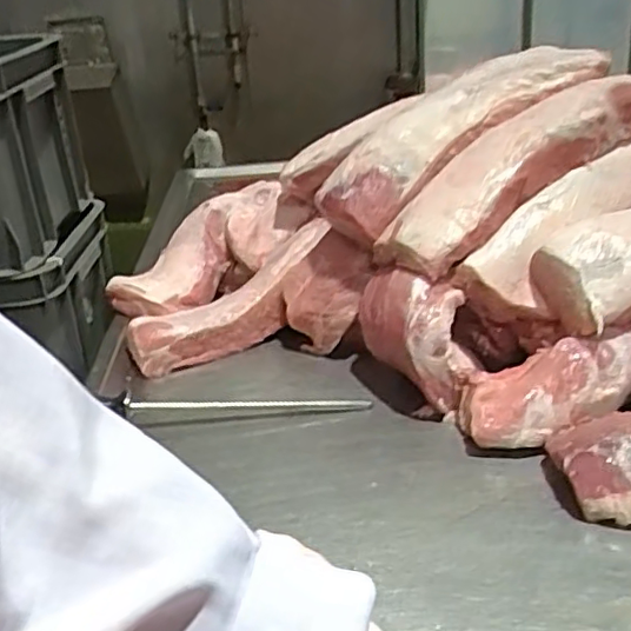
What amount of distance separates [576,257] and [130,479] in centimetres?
69.7

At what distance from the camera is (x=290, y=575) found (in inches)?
11.31

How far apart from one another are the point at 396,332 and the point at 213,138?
1.839 metres

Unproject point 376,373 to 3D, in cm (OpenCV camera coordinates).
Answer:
(8.4, 8.1, 101.6)

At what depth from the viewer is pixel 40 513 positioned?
0.258 meters

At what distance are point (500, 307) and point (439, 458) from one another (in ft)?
0.702

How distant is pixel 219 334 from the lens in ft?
3.442

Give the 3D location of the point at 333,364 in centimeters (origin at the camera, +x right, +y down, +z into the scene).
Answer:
(2.6, 7.0, 104.2)

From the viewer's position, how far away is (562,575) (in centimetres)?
64.1

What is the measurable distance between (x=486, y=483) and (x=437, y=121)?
506 millimetres

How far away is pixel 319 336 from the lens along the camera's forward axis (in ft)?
3.429

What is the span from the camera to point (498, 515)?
0.723 m

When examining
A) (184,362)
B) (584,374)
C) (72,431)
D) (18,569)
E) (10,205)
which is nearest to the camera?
(18,569)

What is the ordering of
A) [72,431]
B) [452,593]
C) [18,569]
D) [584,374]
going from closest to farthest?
[18,569] → [72,431] → [452,593] → [584,374]

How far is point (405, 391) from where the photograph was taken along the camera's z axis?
0.988 m

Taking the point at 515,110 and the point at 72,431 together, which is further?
the point at 515,110

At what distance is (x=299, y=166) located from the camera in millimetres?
1158

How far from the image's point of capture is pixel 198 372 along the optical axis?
101.7cm

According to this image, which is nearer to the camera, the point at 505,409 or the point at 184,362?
the point at 505,409

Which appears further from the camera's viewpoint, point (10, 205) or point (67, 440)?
point (10, 205)

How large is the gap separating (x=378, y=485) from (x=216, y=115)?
6.718 ft

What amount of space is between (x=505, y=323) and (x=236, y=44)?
1.839 m

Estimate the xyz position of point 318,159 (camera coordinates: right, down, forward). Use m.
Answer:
(0.004, -0.247, 1.159)
